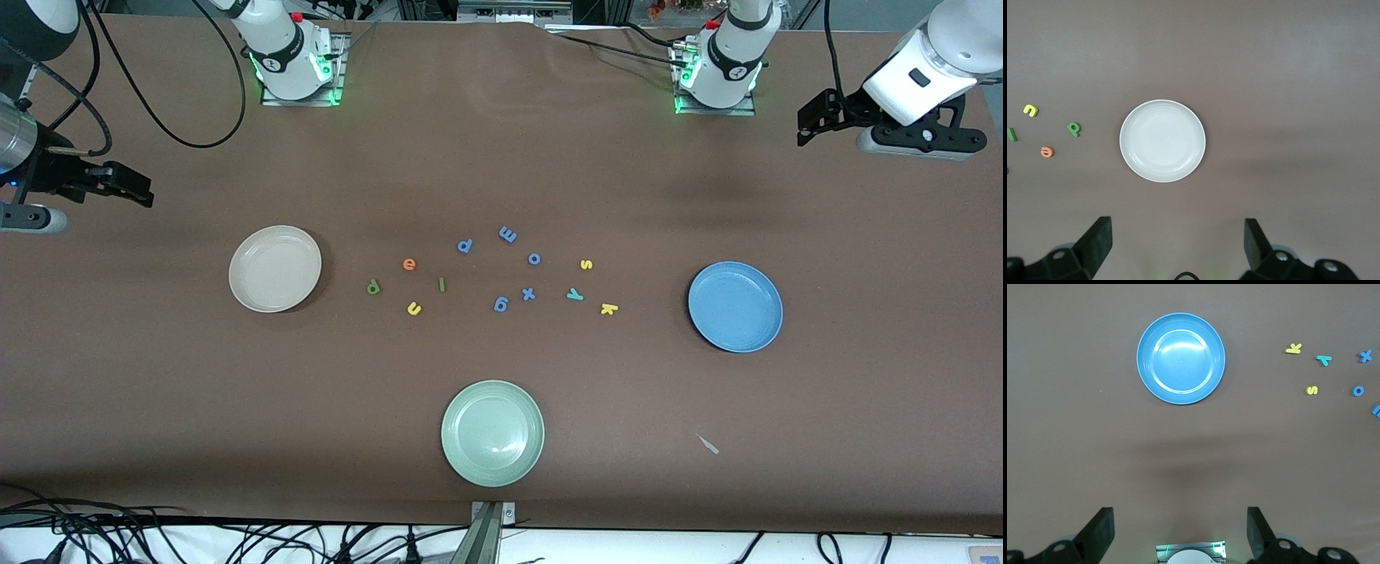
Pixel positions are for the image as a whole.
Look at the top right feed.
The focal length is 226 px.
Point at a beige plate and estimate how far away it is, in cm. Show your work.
Pixel: (1162, 140)
Edges: (1119, 141), (1206, 141)
Size in the image = 1206 - 1119 = 87 px
Actual size ≈ 20.0 cm
Depth = focal length * actual size / size in the image = 226 * 20.0 / 87 = 52.0 cm
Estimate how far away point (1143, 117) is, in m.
0.524
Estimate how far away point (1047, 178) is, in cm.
56.0
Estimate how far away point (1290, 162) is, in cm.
57.4
